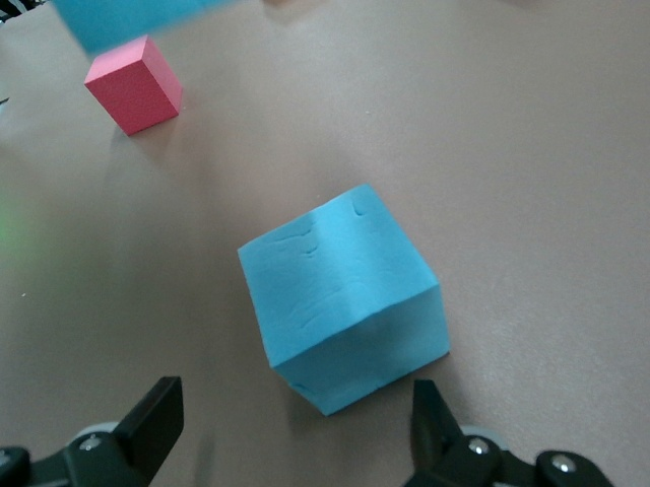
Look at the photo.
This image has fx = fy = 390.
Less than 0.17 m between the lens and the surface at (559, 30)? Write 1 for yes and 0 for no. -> 0
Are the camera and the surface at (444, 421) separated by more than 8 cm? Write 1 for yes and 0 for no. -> 1
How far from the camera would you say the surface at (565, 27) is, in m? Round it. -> 0.29 m.
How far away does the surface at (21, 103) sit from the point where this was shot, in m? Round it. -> 0.56 m.
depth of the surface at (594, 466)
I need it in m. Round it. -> 0.10 m.
